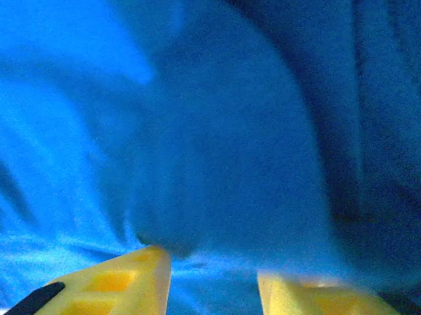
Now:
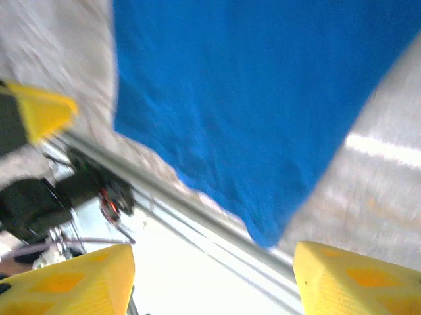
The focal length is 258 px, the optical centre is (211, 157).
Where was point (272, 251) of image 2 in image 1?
out of view
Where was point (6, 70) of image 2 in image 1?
out of view
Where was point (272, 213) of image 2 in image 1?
out of view
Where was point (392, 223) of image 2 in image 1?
out of view
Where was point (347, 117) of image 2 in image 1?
out of view
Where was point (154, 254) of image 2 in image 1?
out of view
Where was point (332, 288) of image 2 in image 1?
on the gripper
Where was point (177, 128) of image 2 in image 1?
out of view
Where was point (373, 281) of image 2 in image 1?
on the gripper
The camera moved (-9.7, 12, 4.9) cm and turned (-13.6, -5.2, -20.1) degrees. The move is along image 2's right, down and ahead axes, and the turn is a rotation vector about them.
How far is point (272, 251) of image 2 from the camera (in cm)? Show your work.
Match in image 1: out of view, so can't triangulate
Depth by eye ≈ 24.0 cm
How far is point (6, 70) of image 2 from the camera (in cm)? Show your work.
Match in image 1: out of view, so can't triangulate
Depth by eye ≈ 54.8 cm
